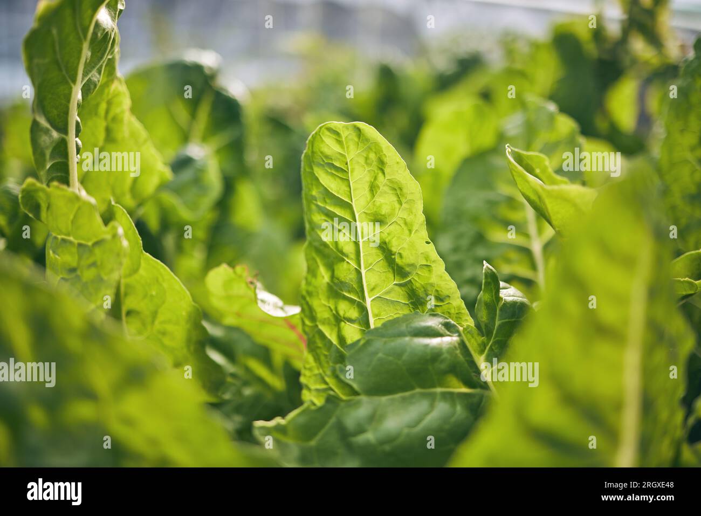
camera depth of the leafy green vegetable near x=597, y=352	431 mm
